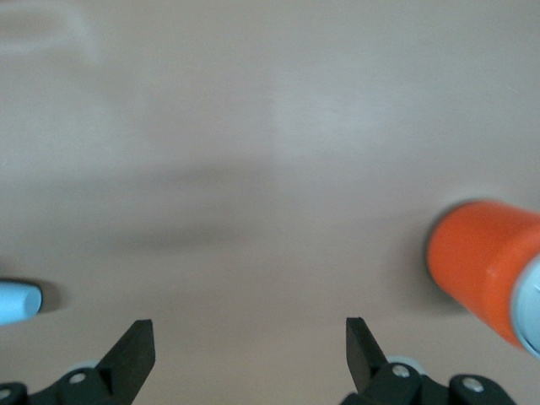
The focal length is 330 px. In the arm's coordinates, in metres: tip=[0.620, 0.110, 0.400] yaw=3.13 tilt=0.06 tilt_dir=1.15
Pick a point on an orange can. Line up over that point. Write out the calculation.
Orange can: pixel (483, 257)
Where the gripper would land: (269, 197)
Error right in the image ~ 0.290 m
Error up in the image ~ -0.065 m
Image right, in the arm's axes = (cos(yaw), sin(yaw)) = (cos(3.13), sin(3.13)) = (-1.000, 0.012)
Image up, in the arm's axes = (-sin(yaw), cos(yaw)) = (-0.012, -1.000)
Move = error right * image right + error up * image up = 0.290 * (-1.000, 0.012) + (-0.065) * (-0.012, -1.000) = (-0.289, 0.068) m
Goal = tip + move = (0.620, 0.110) + (-0.289, 0.068) = (0.331, 0.178) m
Length of the move = sqrt((-0.289)**2 + 0.068**2) = 0.297 m
Lined up before moving (within 0.02 m)? 0.297 >= 0.02, so no
